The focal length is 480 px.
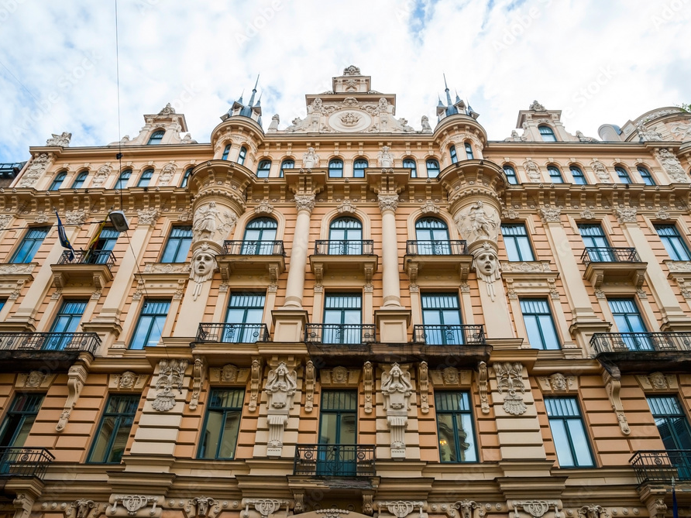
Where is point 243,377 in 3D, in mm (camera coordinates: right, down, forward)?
(-3631, 4233, 17249)

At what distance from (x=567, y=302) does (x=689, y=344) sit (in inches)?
172

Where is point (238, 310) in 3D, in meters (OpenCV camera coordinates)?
(-4.38, 2.09, 19.75)

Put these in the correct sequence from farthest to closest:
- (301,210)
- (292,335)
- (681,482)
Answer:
(301,210), (292,335), (681,482)

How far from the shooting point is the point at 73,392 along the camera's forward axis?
675 inches

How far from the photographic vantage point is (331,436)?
15.9m

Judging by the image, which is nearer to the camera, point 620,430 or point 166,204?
point 620,430

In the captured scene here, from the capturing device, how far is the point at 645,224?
2242 centimetres

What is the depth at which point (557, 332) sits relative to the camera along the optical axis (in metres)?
18.6

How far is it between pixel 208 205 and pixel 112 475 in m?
11.9

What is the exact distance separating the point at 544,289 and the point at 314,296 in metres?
9.58

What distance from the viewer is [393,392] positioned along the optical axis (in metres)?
16.1

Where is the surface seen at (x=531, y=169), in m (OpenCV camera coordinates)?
(9.81, -4.69, 24.97)

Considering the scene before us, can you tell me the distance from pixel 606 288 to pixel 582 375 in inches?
182

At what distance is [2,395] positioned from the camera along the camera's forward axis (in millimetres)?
17489

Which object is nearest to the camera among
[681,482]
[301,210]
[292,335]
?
[681,482]

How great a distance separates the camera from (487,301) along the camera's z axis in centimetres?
1887

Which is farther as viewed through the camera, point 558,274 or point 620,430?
point 558,274

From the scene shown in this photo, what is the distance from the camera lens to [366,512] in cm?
1392

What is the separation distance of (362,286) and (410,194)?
619 centimetres

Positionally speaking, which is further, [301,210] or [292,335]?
[301,210]

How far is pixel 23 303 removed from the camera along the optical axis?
20302mm

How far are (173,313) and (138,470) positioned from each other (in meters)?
6.43
